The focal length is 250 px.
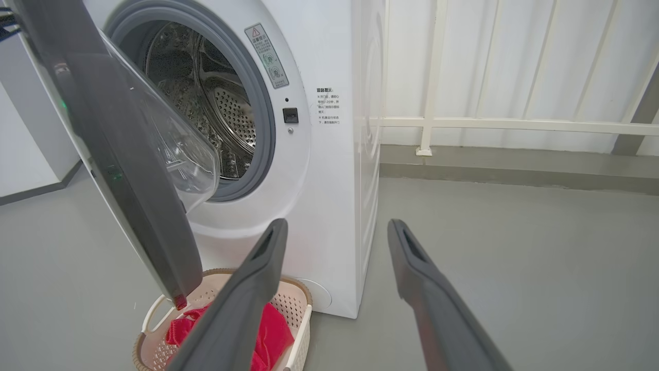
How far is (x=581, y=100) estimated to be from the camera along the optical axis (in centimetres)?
92.3

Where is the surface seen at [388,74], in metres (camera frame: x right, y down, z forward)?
(0.255, -0.464, 1.049)

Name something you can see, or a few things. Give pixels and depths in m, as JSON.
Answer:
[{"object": "steel drum", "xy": [206, 103], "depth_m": 0.717}]

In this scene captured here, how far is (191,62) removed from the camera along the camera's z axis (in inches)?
24.89

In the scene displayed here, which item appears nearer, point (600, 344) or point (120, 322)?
point (600, 344)

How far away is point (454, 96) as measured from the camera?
106.0 cm

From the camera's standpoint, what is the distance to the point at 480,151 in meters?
1.138

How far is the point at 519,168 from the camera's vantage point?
0.982 m

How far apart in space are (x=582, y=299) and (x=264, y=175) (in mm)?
749

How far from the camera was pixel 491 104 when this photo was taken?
104.1 centimetres

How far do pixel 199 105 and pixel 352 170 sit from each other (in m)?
0.552

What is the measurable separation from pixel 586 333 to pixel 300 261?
595 millimetres

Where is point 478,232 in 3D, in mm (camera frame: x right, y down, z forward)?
(464, 146, 772)

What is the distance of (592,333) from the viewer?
1.558 ft

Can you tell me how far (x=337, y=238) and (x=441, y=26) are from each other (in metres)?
0.891

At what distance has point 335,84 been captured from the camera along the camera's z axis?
1.015ft

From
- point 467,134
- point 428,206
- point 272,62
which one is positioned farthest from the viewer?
point 467,134

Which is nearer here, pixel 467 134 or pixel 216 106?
pixel 216 106
